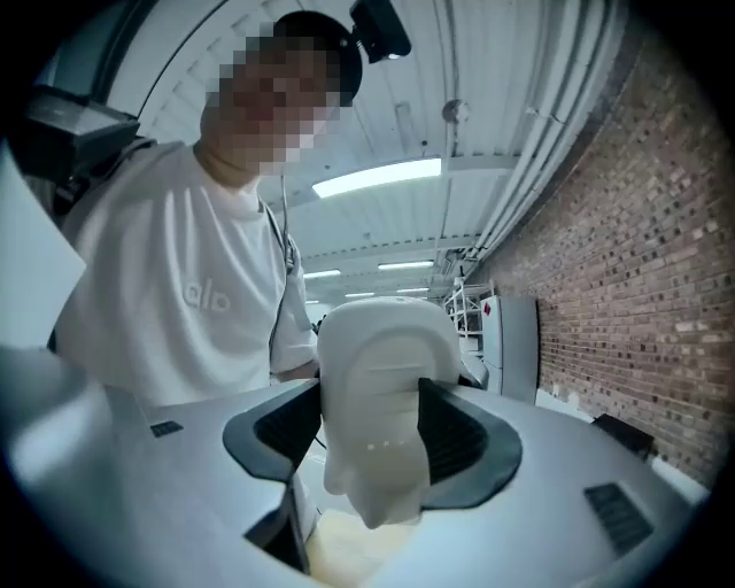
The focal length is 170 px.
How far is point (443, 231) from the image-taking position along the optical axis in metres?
3.221

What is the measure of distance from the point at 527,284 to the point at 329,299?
446.1 cm

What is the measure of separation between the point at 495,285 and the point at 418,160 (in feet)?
9.634

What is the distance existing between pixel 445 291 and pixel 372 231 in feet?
9.089

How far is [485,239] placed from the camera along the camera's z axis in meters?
2.586

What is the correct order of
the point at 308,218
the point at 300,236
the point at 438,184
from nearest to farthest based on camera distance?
the point at 438,184, the point at 308,218, the point at 300,236

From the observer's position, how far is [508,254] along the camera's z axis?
2412 millimetres

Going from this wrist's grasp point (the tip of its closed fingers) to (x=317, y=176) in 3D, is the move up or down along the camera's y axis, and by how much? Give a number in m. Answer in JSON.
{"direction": "up", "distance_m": 1.559}

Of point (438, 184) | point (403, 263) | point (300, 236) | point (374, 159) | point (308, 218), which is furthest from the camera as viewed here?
point (403, 263)

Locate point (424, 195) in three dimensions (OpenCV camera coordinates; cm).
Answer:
(79.7, -150.1, 224.7)

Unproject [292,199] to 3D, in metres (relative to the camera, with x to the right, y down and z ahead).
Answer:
(-1.093, -1.414, 2.145)

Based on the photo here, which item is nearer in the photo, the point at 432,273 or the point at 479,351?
the point at 479,351

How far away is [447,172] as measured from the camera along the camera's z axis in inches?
60.35

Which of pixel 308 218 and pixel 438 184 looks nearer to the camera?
pixel 438 184

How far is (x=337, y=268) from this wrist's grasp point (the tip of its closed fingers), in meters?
4.406

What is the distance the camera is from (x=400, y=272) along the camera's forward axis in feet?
14.624

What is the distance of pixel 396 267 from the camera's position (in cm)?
407.1

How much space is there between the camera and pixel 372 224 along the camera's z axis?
3.025 m

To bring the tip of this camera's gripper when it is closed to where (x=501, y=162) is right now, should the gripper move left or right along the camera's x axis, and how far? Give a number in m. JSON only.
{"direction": "right", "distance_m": 1.450}

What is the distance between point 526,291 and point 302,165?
3.339 meters

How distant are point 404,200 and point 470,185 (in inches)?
37.60

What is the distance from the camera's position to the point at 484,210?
2412mm

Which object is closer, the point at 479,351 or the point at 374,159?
the point at 374,159

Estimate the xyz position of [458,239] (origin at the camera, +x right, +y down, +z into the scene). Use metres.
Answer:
(1.913, -1.276, 3.377)

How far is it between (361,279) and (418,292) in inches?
66.44

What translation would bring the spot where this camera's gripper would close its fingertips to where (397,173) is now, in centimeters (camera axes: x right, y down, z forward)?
(27.1, -121.6, 129.4)

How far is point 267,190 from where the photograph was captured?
6.296 feet
